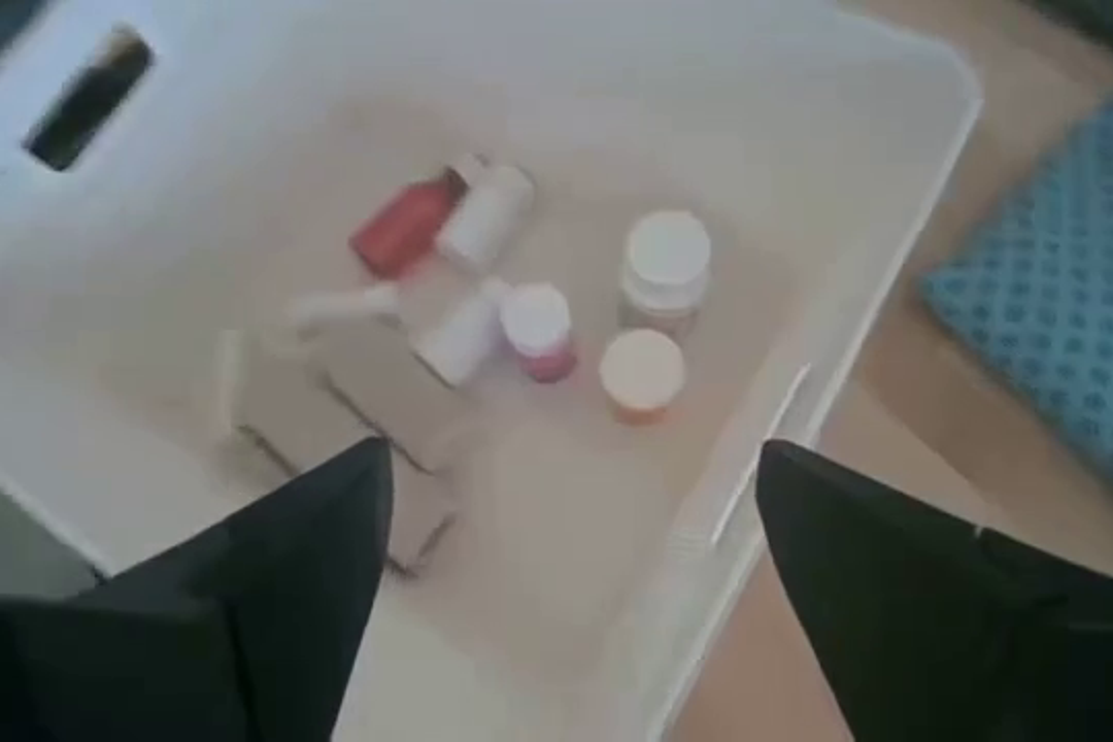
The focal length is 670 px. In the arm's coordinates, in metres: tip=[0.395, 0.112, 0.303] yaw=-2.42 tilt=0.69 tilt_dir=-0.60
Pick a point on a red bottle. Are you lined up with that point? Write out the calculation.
Red bottle: at (394, 238)
Spot straight below the gripper: (630, 555)
Offset right in the image ≈ -0.150 m
Offset up in the image ≈ 0.212 m
Image right, in the arm's axes = (cos(yaw), sin(yaw)) = (cos(-2.42), sin(-2.42)) = (-0.751, -0.661)
Image up, in the arm's axes = (-sin(yaw), cos(yaw)) = (0.661, -0.751)
Move = offset right · image right + offset up · image up = -0.150 · (-0.751, -0.661) + 0.212 · (0.661, -0.751) = (0.253, -0.060) m
New position = tip + move = (0.395, 0.112) + (0.253, -0.060) = (0.648, 0.052) m
Distance to move = √(0.253² + (-0.060)²) = 0.260 m
Lined up (within 0.02 m)? 0.260 ≥ 0.02, so no
